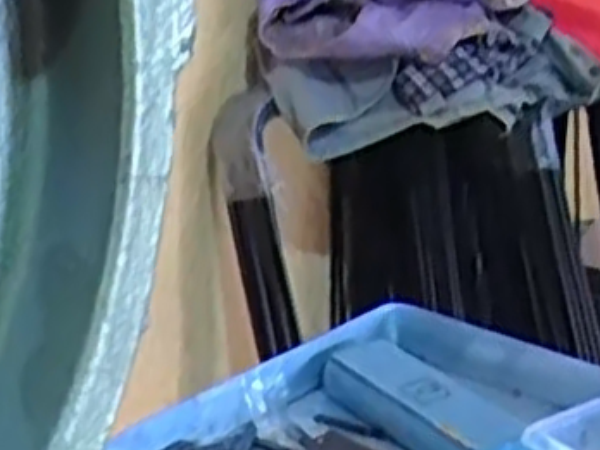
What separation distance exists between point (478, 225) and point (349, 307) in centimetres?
32.6

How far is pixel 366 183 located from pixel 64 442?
153.9cm

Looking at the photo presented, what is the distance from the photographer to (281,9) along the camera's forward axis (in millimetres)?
1603

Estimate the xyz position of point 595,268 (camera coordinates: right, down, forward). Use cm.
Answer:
(52.2, 7.7, 201.0)

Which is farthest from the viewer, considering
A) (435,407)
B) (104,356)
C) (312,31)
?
(312,31)

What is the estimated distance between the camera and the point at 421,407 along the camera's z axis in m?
0.71

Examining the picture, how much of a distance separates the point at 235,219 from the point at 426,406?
94.0cm

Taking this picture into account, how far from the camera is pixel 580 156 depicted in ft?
6.51

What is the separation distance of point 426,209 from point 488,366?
3.058 ft

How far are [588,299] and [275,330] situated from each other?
0.46 metres

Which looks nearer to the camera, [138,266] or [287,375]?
[138,266]

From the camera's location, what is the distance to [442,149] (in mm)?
1722

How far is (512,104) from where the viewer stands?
5.092 ft

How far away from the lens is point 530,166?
5.187 feet

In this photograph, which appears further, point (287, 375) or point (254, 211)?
point (254, 211)

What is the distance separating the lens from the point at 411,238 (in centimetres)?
173.8

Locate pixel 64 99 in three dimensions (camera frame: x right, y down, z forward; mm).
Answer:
(-50, -27, 243)

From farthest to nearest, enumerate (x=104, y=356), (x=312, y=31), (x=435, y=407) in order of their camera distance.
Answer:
(x=312, y=31) > (x=435, y=407) > (x=104, y=356)

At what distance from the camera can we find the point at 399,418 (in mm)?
717

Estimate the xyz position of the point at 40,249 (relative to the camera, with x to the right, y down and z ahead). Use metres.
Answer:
(-0.057, 0.005, 0.247)

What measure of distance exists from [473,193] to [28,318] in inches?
60.00

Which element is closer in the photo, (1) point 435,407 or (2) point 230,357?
(1) point 435,407

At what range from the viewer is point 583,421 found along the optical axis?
713 mm
